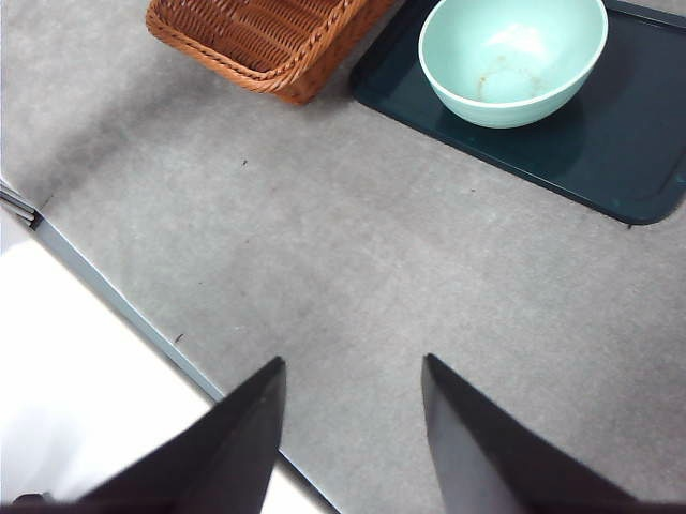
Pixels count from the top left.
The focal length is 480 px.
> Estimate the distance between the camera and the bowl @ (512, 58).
37.8 cm
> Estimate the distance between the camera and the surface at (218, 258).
39.2 cm
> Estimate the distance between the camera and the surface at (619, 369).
28.4 cm
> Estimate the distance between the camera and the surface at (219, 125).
44.7 cm
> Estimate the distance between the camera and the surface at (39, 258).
44.6 cm
